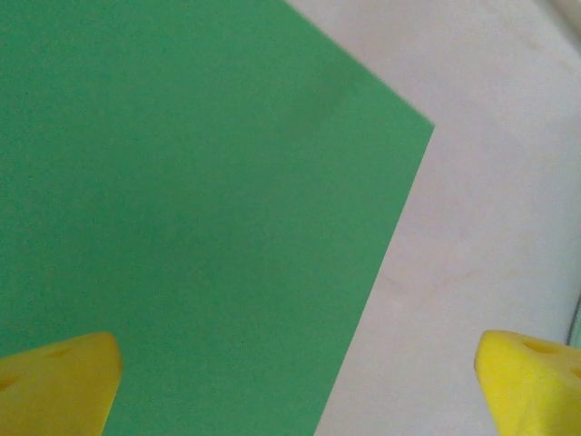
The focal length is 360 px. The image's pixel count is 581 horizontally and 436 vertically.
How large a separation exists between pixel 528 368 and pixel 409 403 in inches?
3.96

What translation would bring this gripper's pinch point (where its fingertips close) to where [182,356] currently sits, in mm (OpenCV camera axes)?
(-38, 11, 25)

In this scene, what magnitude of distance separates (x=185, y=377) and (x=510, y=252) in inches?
6.83

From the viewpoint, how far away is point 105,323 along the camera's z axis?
109mm

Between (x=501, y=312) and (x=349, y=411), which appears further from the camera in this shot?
(x=501, y=312)

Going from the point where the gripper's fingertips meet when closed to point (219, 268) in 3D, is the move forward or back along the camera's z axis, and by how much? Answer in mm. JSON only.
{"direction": "forward", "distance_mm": 31}

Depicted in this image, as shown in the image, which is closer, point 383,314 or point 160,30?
point 160,30

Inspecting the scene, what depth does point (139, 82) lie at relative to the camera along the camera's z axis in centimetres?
11.5

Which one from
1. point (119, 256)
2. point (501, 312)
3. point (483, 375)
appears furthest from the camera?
point (501, 312)

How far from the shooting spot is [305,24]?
141 mm

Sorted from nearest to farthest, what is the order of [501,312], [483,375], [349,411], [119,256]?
[483,375] < [119,256] < [349,411] < [501,312]

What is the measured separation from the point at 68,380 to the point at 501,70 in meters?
0.230

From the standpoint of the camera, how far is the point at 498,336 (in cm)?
8.4

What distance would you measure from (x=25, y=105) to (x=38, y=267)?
4.7cm

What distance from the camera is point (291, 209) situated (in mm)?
137

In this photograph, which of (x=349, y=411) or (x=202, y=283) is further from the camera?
(x=349, y=411)

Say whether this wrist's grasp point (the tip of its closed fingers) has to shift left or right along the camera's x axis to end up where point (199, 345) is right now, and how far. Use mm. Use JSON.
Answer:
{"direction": "left", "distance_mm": 33}

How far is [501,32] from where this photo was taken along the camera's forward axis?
0.631ft

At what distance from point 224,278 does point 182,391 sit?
40 mm

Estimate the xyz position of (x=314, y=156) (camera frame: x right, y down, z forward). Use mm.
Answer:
(9, -24, 142)

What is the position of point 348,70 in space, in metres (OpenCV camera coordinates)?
(0.024, -0.062, 0.150)

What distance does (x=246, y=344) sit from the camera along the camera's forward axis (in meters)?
0.128

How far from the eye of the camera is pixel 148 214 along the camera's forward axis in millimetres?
115

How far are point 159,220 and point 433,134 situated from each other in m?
0.129

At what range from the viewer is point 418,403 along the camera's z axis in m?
0.162

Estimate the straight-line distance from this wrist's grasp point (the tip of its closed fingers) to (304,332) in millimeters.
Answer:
45

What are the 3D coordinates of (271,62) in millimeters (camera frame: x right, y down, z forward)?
(-7, -59, 135)
